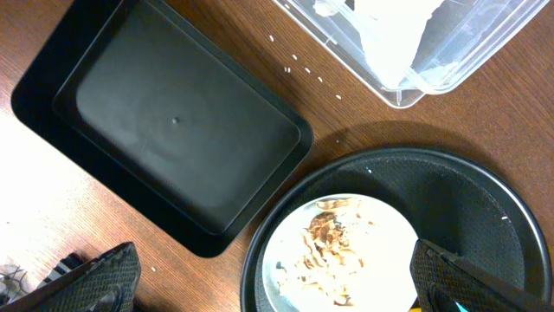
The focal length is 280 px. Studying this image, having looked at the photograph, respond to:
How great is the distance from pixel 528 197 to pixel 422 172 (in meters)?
0.136

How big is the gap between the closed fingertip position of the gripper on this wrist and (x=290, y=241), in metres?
0.248

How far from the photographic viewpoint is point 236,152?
1.083 feet

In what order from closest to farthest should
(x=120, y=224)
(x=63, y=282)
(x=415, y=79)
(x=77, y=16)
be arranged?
(x=63, y=282) → (x=415, y=79) → (x=77, y=16) → (x=120, y=224)

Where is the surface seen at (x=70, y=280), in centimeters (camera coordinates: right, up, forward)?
(-5.0, -3.0, 6.7)

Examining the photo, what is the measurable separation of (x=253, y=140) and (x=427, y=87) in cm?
18.6

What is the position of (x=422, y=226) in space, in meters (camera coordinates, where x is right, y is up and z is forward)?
(0.176, -0.085, 0.338)

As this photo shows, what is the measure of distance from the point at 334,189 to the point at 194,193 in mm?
167

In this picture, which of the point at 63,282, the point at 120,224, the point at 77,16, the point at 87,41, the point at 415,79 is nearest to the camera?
the point at 63,282

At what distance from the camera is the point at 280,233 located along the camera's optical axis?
1.076 feet

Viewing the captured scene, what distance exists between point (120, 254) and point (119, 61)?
30.1cm

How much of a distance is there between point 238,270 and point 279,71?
0.246 metres

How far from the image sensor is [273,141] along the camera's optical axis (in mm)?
328

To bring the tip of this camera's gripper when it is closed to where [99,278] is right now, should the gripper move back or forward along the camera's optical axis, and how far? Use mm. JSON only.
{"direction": "back", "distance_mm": 21}

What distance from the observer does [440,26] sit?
30.7cm

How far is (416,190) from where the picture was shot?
1.090 ft

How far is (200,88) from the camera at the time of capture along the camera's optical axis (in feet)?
1.051

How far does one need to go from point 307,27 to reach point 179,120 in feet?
0.588

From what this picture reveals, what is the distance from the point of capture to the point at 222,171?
1.093ft

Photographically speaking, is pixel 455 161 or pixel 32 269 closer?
pixel 455 161

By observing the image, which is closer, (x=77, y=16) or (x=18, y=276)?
(x=77, y=16)

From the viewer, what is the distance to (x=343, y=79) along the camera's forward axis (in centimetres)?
31.9

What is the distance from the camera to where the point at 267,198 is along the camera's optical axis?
324 mm

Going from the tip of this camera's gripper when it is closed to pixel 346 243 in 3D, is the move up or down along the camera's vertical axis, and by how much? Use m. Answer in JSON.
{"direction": "down", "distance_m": 0.069}

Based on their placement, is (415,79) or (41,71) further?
(41,71)

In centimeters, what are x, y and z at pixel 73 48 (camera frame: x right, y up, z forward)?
(-22.2, 11.7, 30.3)

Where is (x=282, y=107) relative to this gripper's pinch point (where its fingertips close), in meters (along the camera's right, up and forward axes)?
(0.007, 0.090, 0.223)
